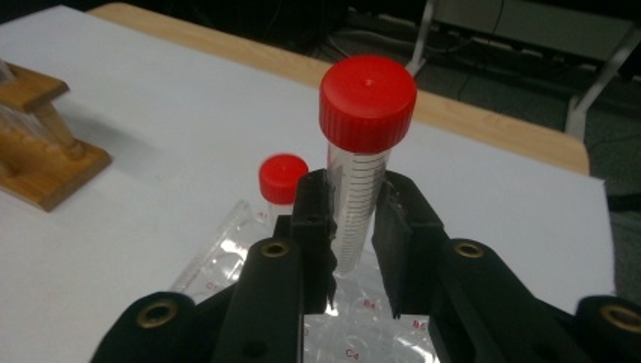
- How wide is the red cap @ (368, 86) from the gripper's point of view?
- 1.6 cm.
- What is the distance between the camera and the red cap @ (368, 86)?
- 5.7 cm.
